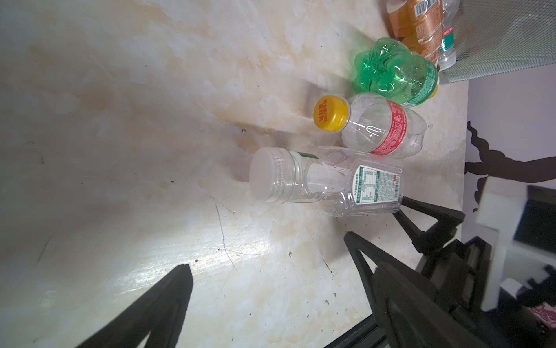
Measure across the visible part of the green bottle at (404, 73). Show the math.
True size ~ 11.3 cm
Edge pixels: (354, 59), (437, 83)
Size in the image = sqrt((437 - 354)**2 + (83 - 59)**2) = 86 px
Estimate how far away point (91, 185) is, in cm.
11.4
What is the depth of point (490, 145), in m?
0.560
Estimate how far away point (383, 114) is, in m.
0.185
